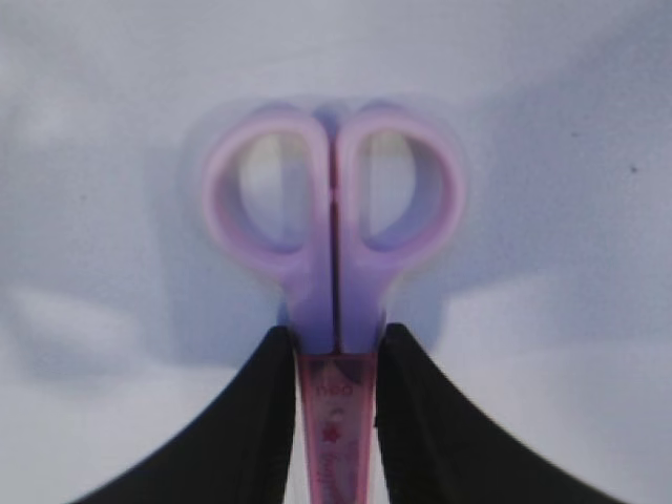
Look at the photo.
Question: how much further back is the surface at (606, 478) compared to the surface at (374, 401)
I need it in inches. Answer in JSON.
Answer: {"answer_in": 1.0}

Question: how much further back is the surface at (585, 436) compared to the surface at (442, 381)
I need it in inches. Answer in JSON.
Answer: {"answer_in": 1.9}

Question: what is distance of the surface at (4, 299) to the camera
I need it in inches. Answer in JSON.
Answer: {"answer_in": 4.7}

